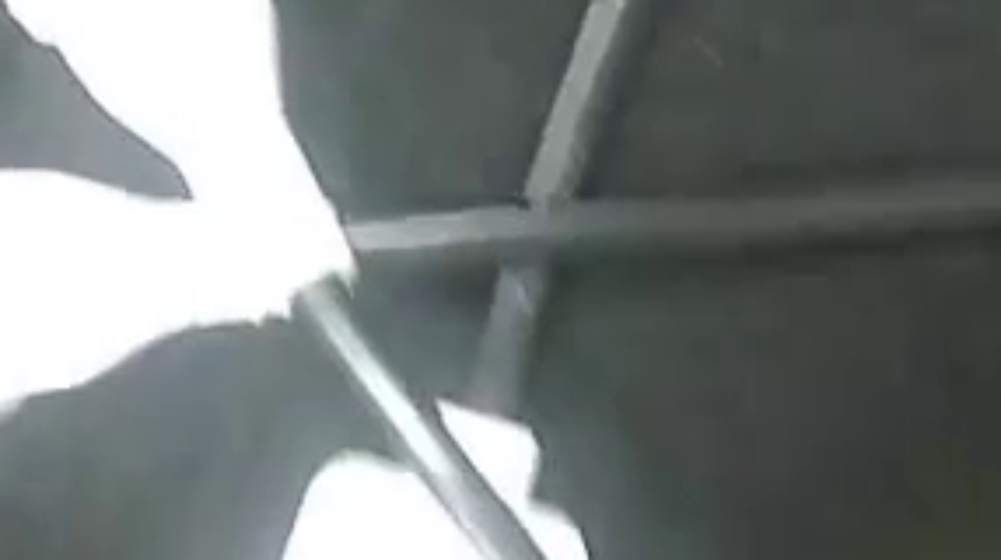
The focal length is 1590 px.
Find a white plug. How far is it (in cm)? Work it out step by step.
Pixel: (43, 274)
Edge pixels: (1, 416), (45, 171)
Apparent span = sqrt((45 - 1)^2 + (416 - 171)^2) = 249 px
Real span: about 2.4 cm
Depth = focal length * real span / apparent span = 1590 * 2.4 / 249 = 15.3 cm
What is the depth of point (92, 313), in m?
0.142
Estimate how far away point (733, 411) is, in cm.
16.3
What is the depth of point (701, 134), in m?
0.157
